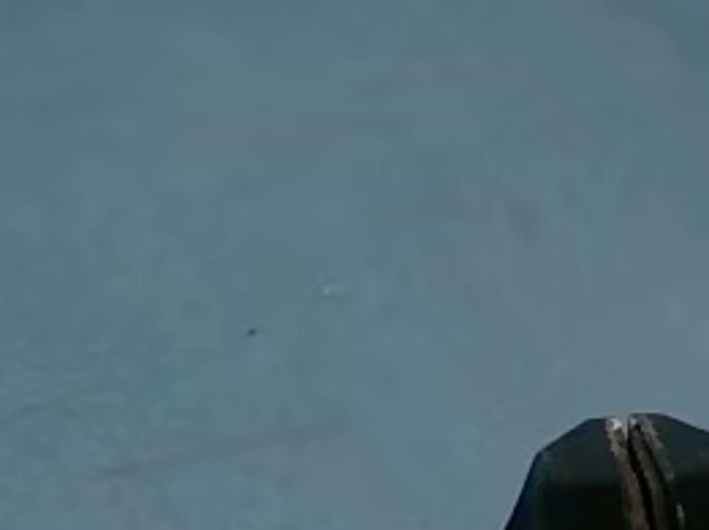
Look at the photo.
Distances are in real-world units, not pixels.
The vector from the spot at (702, 205) to the spot at (234, 42) has a length of 5.3in.
The Euclidean distance from the spot at (474, 129) to the spot at (150, 186) measures 3.6in.
From the lens, the spot at (150, 186) is about 9.4in away.
